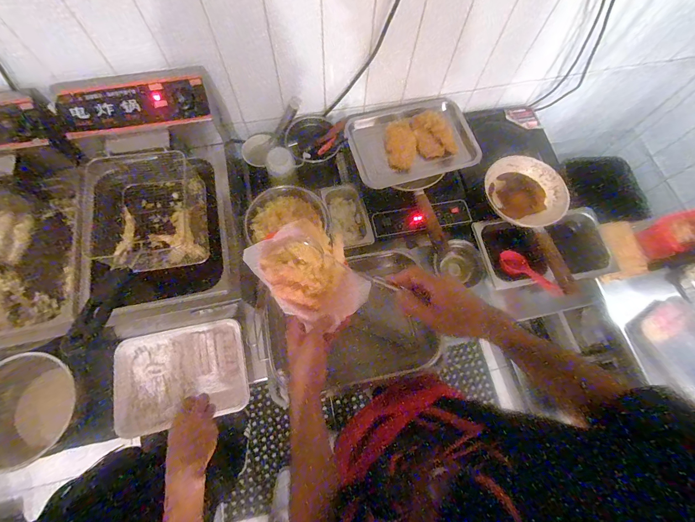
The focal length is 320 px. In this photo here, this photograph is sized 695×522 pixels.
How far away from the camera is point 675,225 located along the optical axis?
827mm

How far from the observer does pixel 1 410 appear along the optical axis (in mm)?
607

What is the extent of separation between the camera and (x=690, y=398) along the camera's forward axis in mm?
733

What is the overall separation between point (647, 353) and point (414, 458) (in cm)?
70.6

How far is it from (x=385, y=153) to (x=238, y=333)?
1.814 ft

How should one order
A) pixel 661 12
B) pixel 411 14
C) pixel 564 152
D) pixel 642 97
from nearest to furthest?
pixel 411 14, pixel 661 12, pixel 642 97, pixel 564 152

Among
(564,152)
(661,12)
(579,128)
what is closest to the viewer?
(661,12)

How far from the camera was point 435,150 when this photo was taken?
790 millimetres

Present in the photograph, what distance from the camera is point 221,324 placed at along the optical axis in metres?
0.72

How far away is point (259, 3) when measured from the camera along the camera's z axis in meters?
0.56

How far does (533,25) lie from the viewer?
2.365 ft

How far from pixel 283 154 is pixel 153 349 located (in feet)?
1.70

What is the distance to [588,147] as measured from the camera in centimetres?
133.7

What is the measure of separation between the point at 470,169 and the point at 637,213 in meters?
1.03

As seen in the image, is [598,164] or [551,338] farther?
[598,164]

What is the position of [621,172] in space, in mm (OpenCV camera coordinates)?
(1121, -363, 1297)

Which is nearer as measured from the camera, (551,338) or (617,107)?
(551,338)

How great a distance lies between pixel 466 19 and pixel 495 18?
0.221ft

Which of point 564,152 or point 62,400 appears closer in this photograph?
point 62,400

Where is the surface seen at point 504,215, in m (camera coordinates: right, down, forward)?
(0.388, -0.111, 0.784)

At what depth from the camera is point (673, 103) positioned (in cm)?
109.3

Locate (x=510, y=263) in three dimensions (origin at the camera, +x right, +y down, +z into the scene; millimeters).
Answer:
(395, 6, 767)

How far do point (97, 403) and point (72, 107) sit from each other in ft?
1.88
